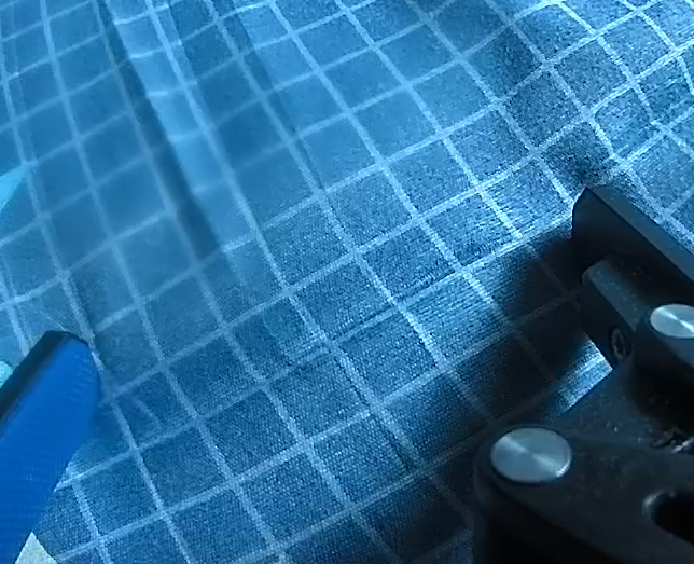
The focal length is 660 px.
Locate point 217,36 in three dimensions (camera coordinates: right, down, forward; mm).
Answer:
(-39, -71, 184)

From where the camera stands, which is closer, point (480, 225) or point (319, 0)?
point (480, 225)

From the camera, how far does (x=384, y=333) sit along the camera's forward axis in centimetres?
14.4

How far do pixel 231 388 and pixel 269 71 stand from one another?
86mm

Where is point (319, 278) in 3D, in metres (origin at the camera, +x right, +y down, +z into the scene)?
(-0.006, -0.001, 0.151)

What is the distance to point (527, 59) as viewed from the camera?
16.1cm

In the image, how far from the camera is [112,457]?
5.44 inches

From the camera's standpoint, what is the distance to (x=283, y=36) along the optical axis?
18.0cm

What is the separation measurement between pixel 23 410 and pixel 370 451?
0.07m

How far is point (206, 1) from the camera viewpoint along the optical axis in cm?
19.1

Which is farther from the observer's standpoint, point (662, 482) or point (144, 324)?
point (144, 324)

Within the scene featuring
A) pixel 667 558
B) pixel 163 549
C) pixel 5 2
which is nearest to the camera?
pixel 667 558

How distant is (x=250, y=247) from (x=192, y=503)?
0.06 metres

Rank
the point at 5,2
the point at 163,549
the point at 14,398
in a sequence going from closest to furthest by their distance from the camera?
the point at 14,398 < the point at 163,549 < the point at 5,2

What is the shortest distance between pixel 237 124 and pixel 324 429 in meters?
0.08

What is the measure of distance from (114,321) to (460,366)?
0.267ft

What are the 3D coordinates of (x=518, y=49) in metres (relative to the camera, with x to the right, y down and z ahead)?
(0.045, -0.060, 0.162)

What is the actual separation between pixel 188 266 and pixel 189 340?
1.9 cm

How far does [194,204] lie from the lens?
0.17 m

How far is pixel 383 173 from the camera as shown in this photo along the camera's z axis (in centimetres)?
15.8

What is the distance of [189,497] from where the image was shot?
0.441 ft

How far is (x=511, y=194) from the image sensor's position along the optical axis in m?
0.15

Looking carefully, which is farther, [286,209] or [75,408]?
[286,209]
